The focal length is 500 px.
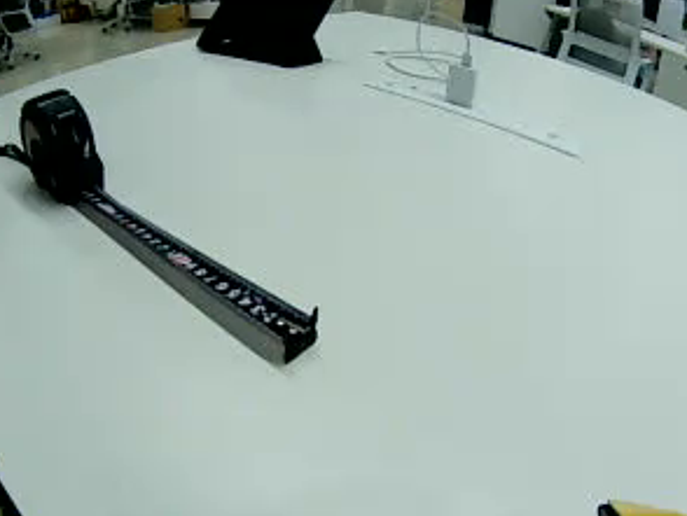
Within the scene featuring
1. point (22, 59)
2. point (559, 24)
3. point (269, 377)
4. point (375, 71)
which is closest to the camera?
point (269, 377)

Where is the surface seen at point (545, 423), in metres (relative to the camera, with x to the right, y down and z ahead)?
(0.104, 0.082, 0.228)

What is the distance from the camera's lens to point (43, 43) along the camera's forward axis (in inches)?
155.28

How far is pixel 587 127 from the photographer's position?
24.03 inches

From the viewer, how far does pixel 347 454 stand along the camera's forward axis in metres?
0.21

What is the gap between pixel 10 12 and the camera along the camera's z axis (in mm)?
3161

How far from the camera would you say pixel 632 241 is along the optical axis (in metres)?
0.38

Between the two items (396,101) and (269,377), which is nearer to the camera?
(269,377)

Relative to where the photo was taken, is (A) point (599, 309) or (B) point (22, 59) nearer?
(A) point (599, 309)

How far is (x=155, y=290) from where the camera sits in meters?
0.28

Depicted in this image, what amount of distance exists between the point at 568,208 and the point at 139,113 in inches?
18.56

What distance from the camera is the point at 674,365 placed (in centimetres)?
26.5

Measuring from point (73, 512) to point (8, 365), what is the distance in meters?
0.10

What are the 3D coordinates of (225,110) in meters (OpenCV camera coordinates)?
(-0.131, -0.169, 0.539)

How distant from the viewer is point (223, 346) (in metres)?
0.25

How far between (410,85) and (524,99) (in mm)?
175

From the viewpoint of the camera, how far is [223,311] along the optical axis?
26.5 cm

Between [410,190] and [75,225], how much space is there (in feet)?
0.88

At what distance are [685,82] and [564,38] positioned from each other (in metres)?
0.84

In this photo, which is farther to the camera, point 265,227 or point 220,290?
point 265,227

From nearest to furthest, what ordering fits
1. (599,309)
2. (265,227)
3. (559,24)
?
(599,309)
(265,227)
(559,24)

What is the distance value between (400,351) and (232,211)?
174mm

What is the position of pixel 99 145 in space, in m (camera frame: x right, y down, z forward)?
(-0.244, -0.117, 0.451)
